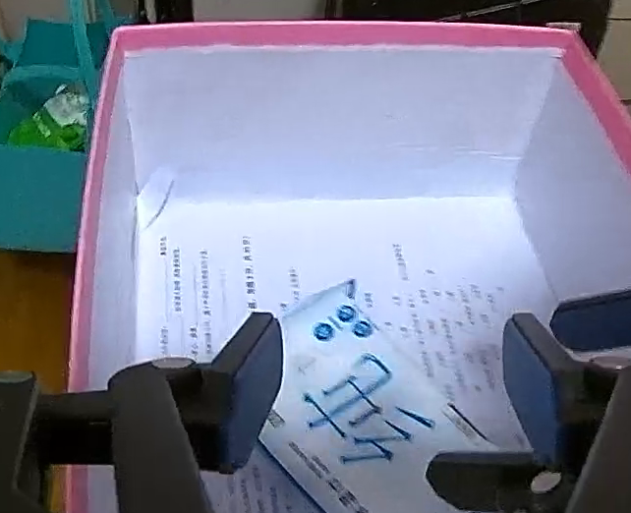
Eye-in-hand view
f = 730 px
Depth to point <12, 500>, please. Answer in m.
Approximately 0.068 m.
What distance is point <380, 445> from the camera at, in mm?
Approximately 277 mm.
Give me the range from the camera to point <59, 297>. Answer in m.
Approximately 1.105 m.
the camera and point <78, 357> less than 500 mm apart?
Yes.
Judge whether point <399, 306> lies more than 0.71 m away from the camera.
No.
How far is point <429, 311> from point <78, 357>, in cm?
Approximately 18.7 cm.
